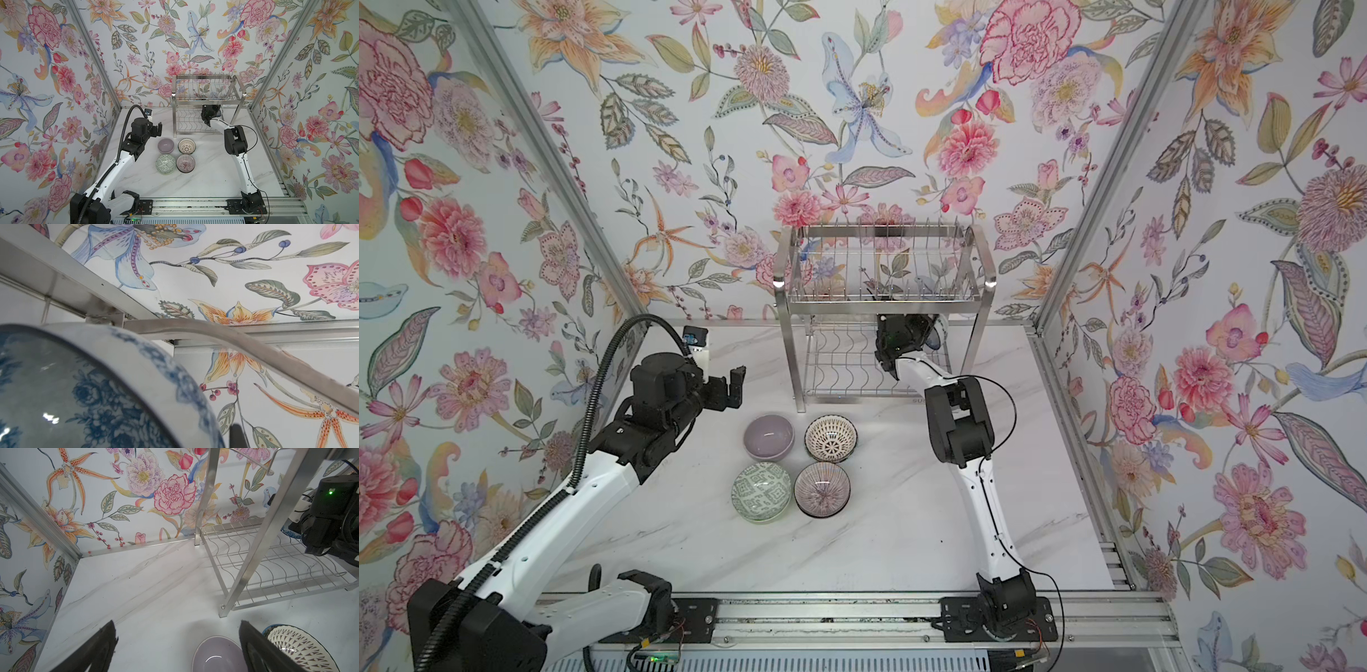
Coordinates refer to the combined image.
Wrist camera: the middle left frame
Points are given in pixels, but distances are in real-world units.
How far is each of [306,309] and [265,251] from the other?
180mm

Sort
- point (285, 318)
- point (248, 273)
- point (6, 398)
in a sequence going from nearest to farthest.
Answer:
1. point (6, 398)
2. point (248, 273)
3. point (285, 318)

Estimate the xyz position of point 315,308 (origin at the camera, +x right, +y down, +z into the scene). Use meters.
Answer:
(0.228, -0.044, 0.346)

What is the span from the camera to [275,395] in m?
0.424

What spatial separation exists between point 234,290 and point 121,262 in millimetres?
158

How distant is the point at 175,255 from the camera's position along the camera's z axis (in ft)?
0.859

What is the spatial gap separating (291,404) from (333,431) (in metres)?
0.078

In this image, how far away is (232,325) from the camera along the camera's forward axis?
0.451 m

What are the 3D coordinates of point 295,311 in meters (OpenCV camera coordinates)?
(0.204, -0.040, 0.368)

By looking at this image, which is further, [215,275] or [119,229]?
[215,275]

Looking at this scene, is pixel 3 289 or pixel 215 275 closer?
pixel 3 289

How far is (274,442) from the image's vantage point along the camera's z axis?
410 millimetres

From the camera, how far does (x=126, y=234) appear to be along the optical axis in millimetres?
232

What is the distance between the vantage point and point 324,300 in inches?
12.58

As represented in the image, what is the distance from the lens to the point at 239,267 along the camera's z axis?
0.267m

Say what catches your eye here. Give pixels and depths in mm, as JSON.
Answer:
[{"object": "blue floral bowl", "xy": [68, 423], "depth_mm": 133}]

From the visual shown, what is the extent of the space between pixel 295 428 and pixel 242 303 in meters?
0.236

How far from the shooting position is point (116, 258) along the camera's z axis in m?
0.265
